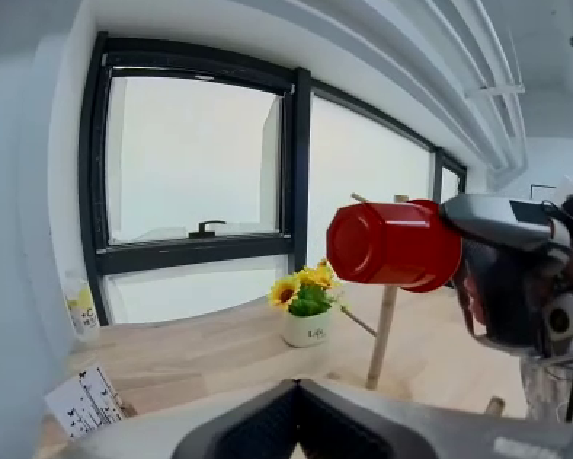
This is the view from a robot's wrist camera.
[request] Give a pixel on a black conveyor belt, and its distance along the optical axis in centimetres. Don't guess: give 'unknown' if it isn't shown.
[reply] unknown
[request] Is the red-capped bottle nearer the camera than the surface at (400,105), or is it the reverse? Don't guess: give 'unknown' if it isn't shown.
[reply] unknown
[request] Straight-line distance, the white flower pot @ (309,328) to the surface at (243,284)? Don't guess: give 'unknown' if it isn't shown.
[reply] 61.8cm
